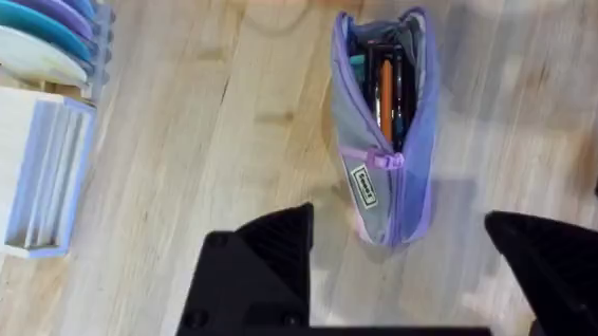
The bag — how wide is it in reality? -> 8.9 cm
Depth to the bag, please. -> 33.0 cm
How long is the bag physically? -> 22.1 cm
